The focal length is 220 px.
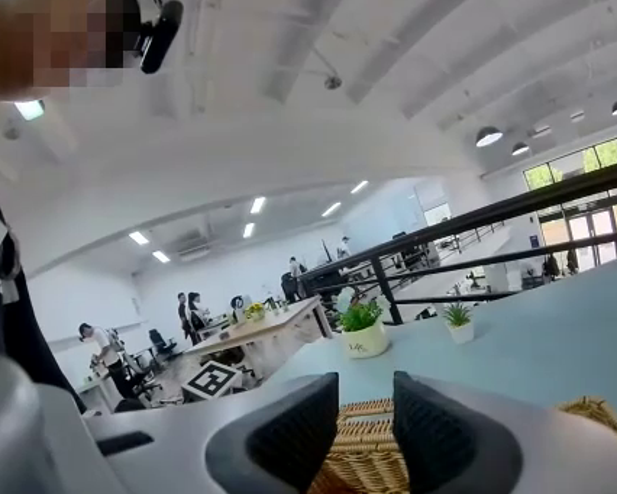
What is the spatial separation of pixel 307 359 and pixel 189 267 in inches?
238.15

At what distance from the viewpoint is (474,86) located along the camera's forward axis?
3110mm

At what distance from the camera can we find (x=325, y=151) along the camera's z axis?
3.24m

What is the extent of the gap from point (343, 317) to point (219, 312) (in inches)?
233.31

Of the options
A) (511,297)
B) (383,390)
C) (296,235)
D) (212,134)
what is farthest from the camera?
(296,235)

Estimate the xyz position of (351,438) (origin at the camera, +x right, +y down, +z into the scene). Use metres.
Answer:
(0.034, 0.203, 0.181)

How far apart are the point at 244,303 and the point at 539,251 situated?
2.99 meters

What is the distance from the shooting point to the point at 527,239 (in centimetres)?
464.2

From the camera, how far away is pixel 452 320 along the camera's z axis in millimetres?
381

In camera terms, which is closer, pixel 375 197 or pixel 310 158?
pixel 310 158

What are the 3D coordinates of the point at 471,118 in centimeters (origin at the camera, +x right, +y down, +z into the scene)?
(373.6, -331.8, 401.0)

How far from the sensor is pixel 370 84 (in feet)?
10.47

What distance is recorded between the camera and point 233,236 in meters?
6.09

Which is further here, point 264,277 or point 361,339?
point 264,277

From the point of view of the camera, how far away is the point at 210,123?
2728 mm

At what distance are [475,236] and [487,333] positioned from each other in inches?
245.68

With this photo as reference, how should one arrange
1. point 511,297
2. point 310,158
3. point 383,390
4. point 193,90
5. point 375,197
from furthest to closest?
point 375,197
point 310,158
point 193,90
point 511,297
point 383,390

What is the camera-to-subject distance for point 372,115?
12.574 ft

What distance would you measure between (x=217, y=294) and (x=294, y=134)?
4473 mm

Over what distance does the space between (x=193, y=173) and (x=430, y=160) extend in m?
4.51

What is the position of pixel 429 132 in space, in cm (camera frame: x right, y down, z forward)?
(273.2, -284.4, 443.2)

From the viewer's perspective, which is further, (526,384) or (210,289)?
(210,289)

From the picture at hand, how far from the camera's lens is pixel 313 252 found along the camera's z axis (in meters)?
5.98
